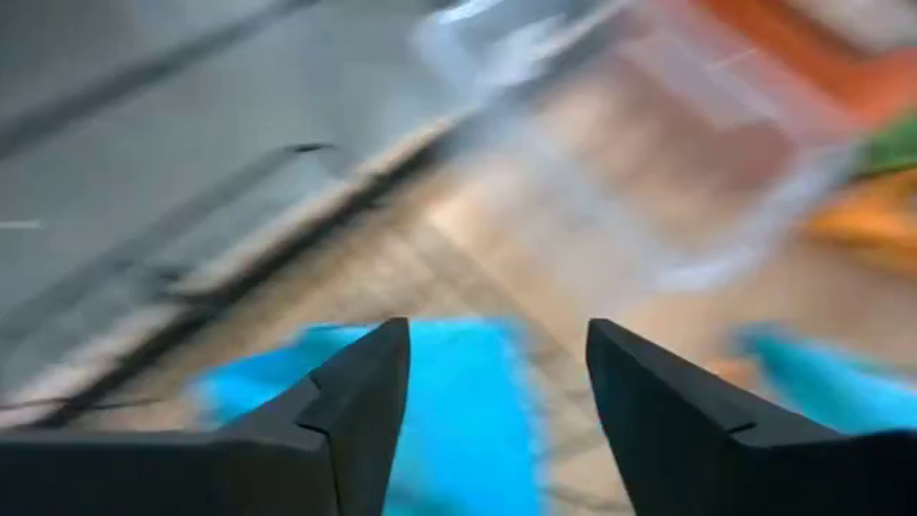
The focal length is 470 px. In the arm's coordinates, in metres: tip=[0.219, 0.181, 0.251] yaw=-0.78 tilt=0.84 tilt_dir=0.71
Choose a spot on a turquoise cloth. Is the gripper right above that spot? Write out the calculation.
Turquoise cloth: pixel (846, 392)
Where the gripper would land: (446, 453)
Gap right in the image: about 0.299 m
Gap up in the image: about 0.037 m
Image right, in the arm's axes = (cos(yaw), sin(yaw)) = (cos(-0.78), sin(-0.78)) = (0.711, -0.703)
Image up, in the arm's axes = (-sin(yaw), cos(yaw)) = (0.703, 0.711)
Move = gap right * image right + gap up * image up = 0.299 * (0.711, -0.703) + 0.037 * (0.703, 0.711) = (0.239, -0.184) m
Target = tip + move = (0.219, 0.181) + (0.239, -0.184) = (0.458, -0.003) m
Length of the move = sqrt(0.239^2 + (-0.184)^2) = 0.302 m
Lined up (within 0.02 m)? 0.302 >= 0.02, so no
